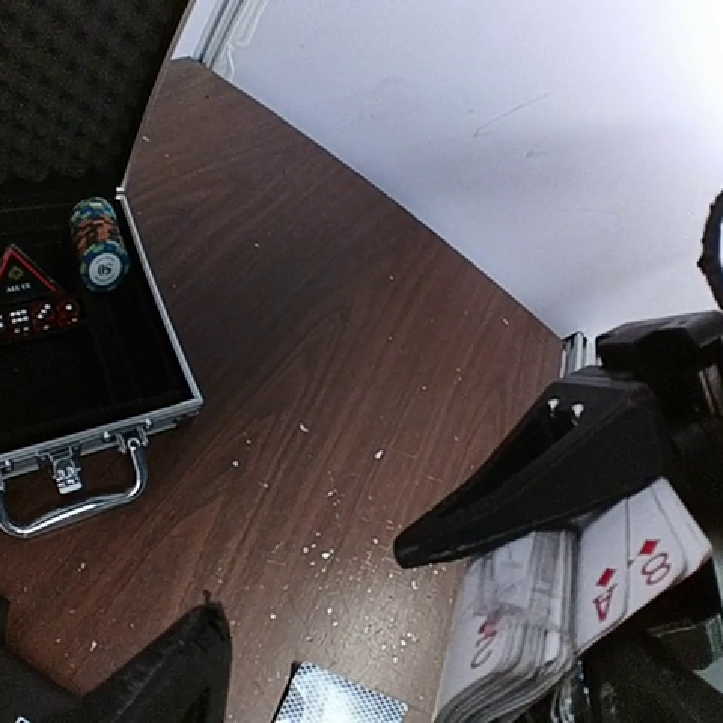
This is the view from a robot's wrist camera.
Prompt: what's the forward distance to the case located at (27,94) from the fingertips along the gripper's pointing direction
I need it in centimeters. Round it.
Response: 23

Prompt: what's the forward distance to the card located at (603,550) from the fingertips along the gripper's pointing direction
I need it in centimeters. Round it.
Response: 1

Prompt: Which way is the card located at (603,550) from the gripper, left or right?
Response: right

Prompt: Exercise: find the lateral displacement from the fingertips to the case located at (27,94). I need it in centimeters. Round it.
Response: 25 left

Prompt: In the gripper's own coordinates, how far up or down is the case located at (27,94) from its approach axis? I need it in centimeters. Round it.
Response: 16 up

